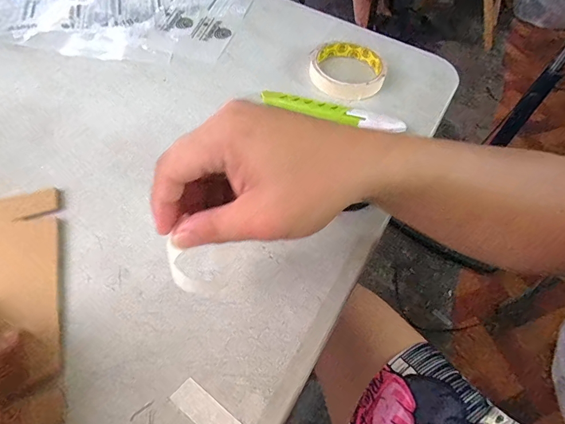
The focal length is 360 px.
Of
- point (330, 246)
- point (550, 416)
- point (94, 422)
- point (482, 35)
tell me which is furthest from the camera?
point (482, 35)

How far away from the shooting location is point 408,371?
1.478ft

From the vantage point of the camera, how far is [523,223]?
25.5 cm

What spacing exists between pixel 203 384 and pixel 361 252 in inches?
6.50

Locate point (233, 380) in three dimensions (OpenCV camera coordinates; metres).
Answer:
(-0.034, 0.118, 0.254)

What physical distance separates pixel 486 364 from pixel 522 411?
133 mm

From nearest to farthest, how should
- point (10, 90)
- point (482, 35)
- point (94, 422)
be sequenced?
1. point (94, 422)
2. point (10, 90)
3. point (482, 35)

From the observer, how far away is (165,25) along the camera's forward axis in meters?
0.48

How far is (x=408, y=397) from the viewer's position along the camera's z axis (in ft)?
1.40

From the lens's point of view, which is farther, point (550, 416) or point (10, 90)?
point (550, 416)

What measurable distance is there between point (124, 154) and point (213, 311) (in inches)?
7.37

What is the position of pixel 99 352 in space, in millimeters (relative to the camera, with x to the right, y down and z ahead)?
(-130, 100, 259)

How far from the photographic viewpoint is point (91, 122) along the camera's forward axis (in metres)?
0.38

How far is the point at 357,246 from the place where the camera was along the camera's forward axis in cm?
32.3

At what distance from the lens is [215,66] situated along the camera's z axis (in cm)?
44.9

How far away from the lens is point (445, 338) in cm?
107.6

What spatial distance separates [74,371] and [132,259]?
0.09 meters

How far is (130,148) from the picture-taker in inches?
14.38

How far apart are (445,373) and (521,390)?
0.70 m

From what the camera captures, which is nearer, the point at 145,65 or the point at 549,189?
the point at 549,189

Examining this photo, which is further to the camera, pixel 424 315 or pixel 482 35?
pixel 482 35

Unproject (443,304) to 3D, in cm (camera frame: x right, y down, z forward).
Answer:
(47.3, 27.3, 107.2)

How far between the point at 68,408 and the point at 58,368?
0.03m
